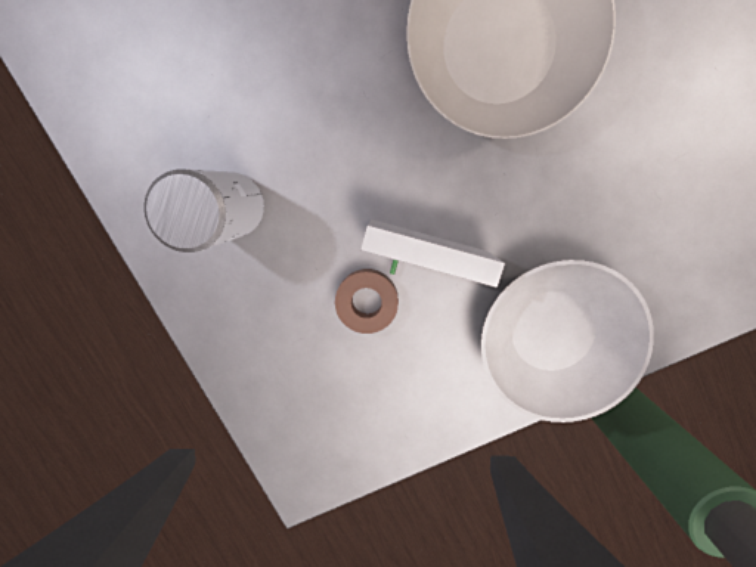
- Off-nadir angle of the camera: 12 degrees
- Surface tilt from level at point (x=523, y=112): 49 degrees
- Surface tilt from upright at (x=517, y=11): 90 degrees
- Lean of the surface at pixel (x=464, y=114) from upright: 38 degrees
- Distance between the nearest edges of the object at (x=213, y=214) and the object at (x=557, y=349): 245 millimetres
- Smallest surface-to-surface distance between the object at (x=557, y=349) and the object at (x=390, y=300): 88 millimetres
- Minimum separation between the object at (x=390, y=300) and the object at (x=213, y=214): 104 millimetres
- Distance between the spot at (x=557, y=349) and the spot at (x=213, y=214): 370 millimetres
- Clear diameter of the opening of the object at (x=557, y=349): 158 millimetres
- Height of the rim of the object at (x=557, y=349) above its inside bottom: 40 millimetres
